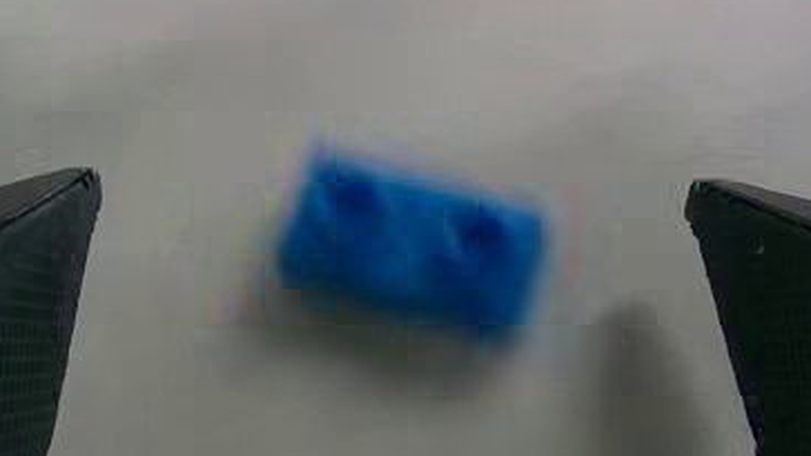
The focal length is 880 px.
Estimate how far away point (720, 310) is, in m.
0.099
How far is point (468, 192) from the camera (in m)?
0.114
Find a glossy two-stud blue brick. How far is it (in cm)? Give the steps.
Location: (428, 248)
Edge pixels: (295, 213), (535, 282)
Size in pixels = √((535 - 295)² + (282 - 213)²) = 250 px
Real size ≈ 3.2 cm
Depth = focal length × real size / size in pixels = 880 × 3.2 / 250 = 11.3 cm
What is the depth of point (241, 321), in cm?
11.7
